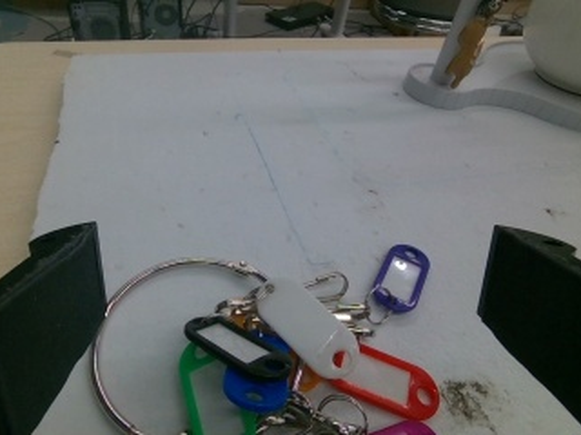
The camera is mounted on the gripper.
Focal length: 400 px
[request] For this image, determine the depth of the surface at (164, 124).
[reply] 277 mm from the camera.
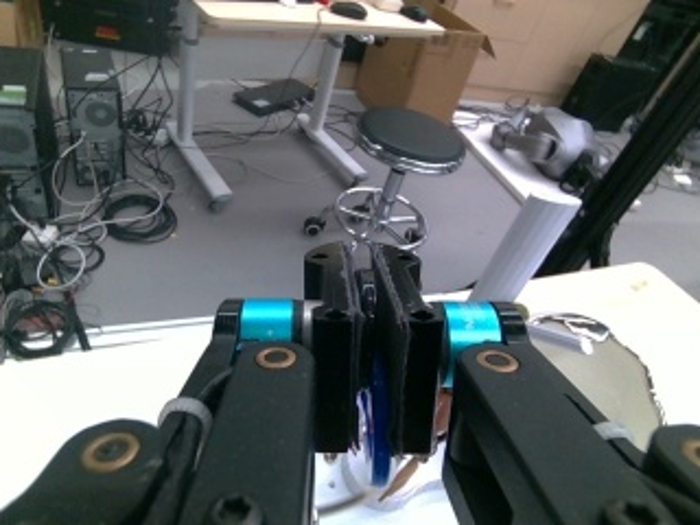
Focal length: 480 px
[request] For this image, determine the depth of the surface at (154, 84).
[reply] 2032 mm from the camera.
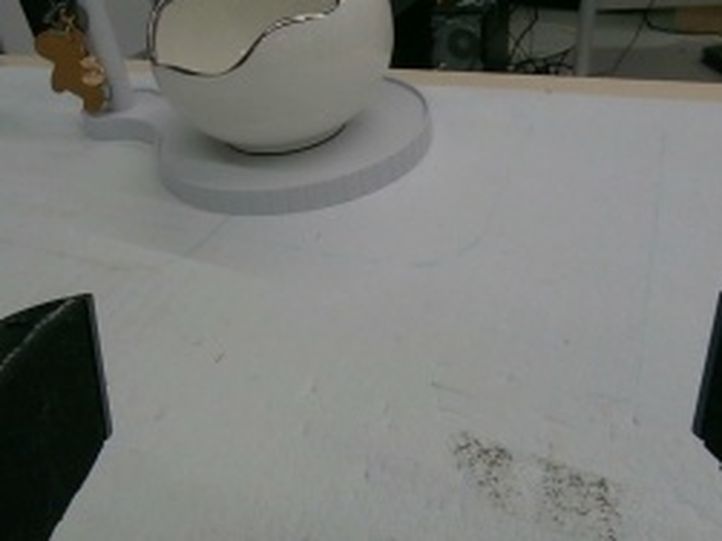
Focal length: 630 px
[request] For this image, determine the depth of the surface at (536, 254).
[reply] 277 mm from the camera.
